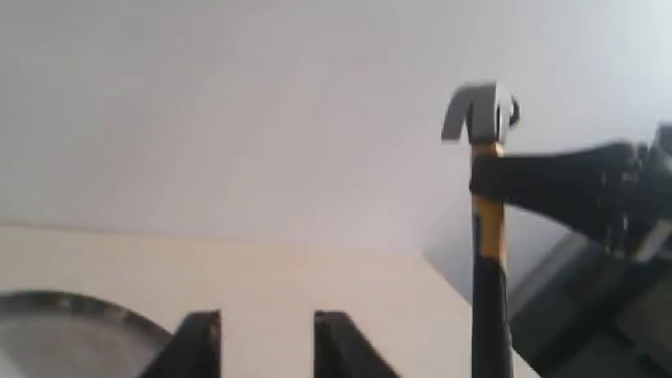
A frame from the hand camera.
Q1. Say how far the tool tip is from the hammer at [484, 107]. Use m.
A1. The hammer at [484, 107] is 0.257 m away.

